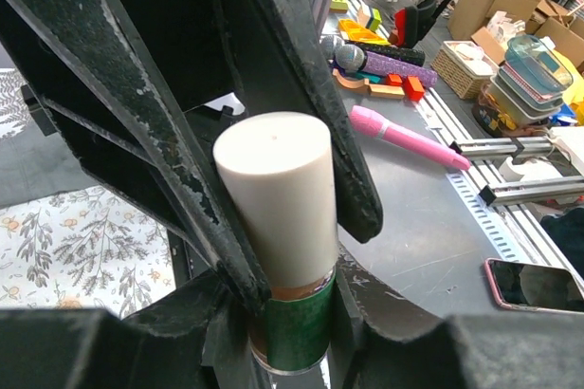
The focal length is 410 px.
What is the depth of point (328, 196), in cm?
8.2
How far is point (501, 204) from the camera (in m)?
0.708
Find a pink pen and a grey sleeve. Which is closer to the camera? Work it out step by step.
Pink pen: at (369, 121), depth: about 71.5 cm
Grey sleeve: at (26, 169), depth: about 50.5 cm
Compare the depths: 50.5 < 71.5
Answer: grey sleeve
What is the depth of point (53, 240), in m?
0.485
